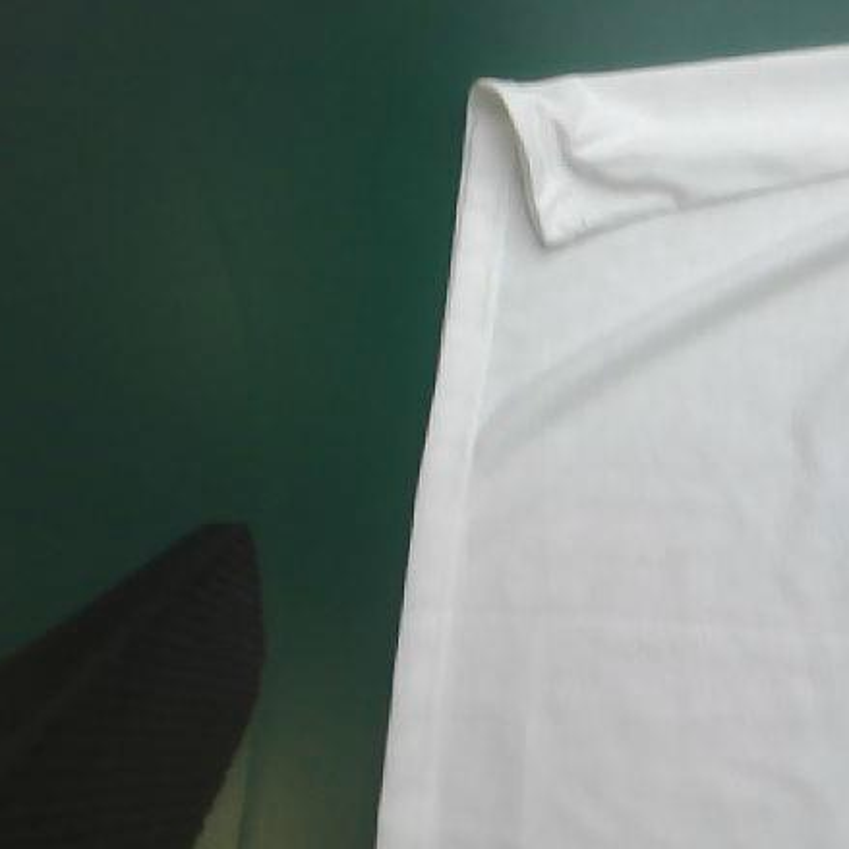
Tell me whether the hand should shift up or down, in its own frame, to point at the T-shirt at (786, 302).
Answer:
Down.
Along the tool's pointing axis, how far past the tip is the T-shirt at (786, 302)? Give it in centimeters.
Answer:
29.6 centimeters.
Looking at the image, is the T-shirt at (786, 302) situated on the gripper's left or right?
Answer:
Right.
